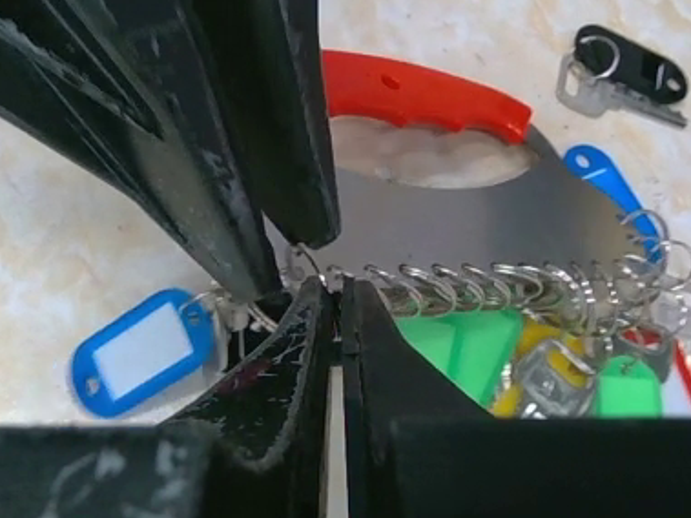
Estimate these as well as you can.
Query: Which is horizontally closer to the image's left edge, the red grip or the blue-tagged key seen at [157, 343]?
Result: The blue-tagged key.
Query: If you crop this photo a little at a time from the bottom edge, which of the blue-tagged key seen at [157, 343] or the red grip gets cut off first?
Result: The blue-tagged key.
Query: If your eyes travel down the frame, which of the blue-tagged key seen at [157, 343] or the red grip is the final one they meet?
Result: The blue-tagged key.
